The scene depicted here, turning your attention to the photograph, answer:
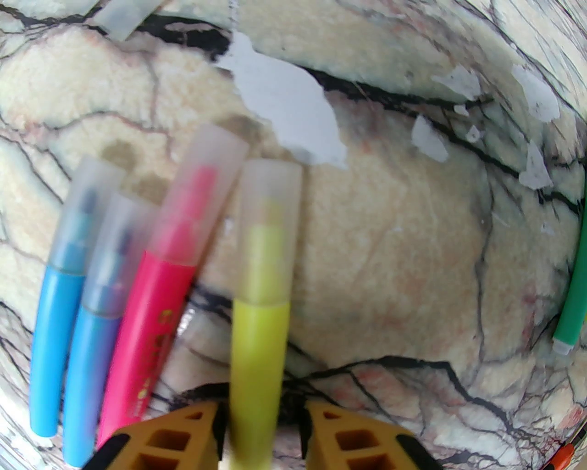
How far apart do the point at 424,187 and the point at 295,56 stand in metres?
0.056

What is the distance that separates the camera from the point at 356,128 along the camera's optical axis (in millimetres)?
82

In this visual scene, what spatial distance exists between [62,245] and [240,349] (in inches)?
2.38

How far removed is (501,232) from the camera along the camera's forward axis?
0.083 m

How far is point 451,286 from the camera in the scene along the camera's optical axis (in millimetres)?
86

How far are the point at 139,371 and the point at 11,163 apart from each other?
0.315 feet

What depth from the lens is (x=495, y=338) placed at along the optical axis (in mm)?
87

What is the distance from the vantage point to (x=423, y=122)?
8.1 centimetres

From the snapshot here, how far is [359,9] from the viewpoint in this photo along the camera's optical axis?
0.253 ft

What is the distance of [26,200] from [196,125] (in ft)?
0.240

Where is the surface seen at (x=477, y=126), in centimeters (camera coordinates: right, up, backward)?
(7.3, 3.8, -8.0)

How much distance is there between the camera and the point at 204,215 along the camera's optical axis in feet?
0.258

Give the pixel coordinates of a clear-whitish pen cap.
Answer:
(270,229)

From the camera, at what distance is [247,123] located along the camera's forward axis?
84 mm

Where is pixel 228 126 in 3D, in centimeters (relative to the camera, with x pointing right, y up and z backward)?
(-1.0, 3.2, -8.4)
